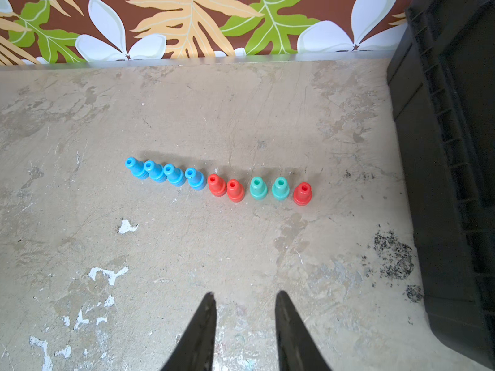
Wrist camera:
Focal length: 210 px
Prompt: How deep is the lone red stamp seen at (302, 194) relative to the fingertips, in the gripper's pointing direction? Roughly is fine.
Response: 7 in

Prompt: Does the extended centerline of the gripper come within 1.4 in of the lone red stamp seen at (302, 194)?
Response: no

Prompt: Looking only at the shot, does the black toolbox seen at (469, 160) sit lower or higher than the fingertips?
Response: higher

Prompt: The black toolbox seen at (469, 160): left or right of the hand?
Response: right

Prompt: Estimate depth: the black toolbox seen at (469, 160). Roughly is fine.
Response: 8 in

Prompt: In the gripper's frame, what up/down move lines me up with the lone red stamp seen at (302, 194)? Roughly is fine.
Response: down 2 in

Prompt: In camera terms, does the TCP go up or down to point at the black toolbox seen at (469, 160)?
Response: up

